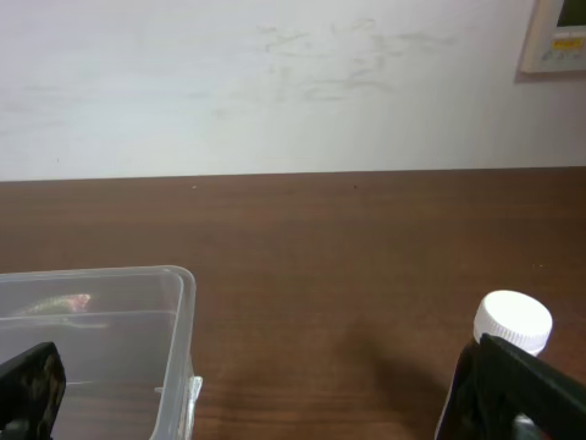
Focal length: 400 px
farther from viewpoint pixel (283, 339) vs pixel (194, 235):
Pixel (194, 235).
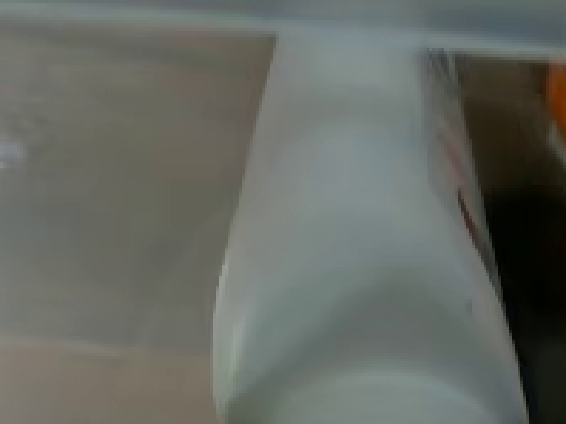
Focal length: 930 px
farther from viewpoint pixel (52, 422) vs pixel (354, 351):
Pixel (52, 422).
